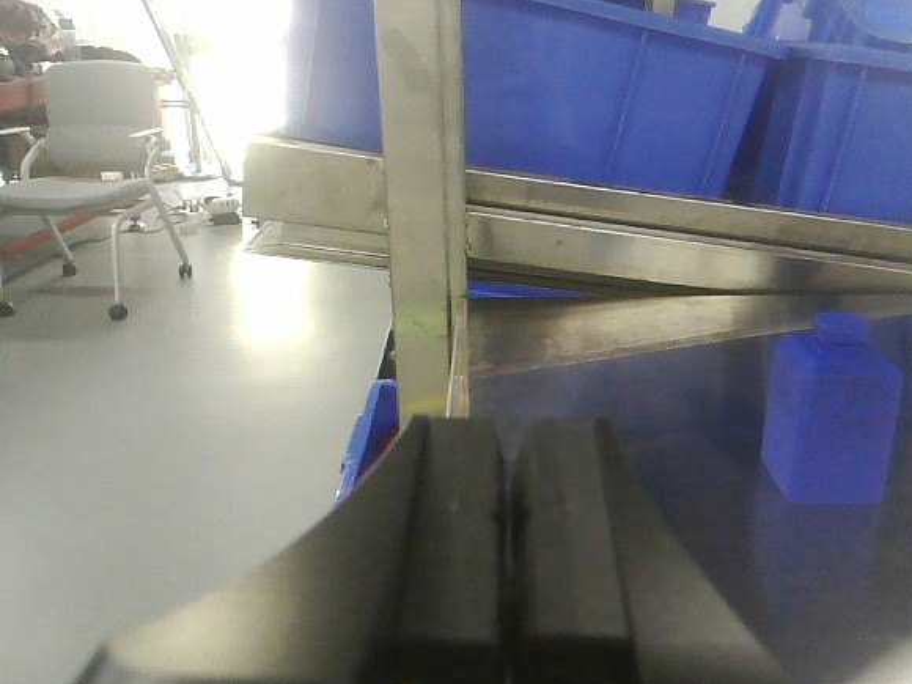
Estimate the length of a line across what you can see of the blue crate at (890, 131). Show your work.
Real size ≈ 14.6 cm
Opposite edges: (878, 217), (901, 54)
Size in the image = sqrt((901 - 878)^2 + (217 - 54)^2) = 165 px
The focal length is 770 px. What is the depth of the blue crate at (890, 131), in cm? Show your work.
Depth = focal length * real size / size in the image = 770 * 14.6 / 165 = 68.1 cm
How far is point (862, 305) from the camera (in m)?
0.646
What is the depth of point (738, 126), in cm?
75.5
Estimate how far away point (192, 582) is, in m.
1.422
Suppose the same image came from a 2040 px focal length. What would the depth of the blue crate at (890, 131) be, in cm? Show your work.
Depth = focal length * real size / size in the image = 2040 * 14.6 / 165 = 180.5 cm
